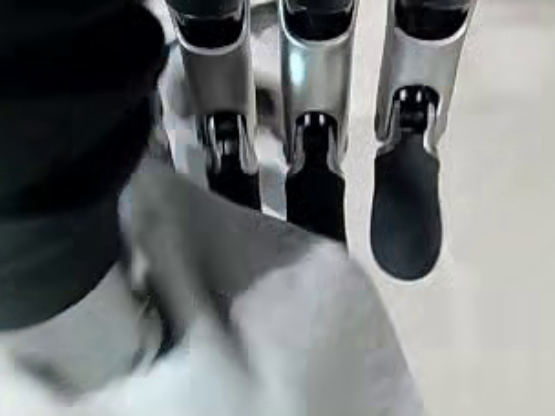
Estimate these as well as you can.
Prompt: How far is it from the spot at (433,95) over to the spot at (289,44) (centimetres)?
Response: 3.6 centimetres

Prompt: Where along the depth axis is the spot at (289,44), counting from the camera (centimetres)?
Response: 13.3 centimetres

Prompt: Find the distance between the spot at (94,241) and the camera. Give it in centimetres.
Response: 8.0 centimetres

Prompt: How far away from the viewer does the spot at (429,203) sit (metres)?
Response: 0.146 metres

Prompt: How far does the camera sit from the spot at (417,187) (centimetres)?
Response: 14.1 centimetres

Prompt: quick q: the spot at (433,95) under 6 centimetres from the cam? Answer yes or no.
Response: no

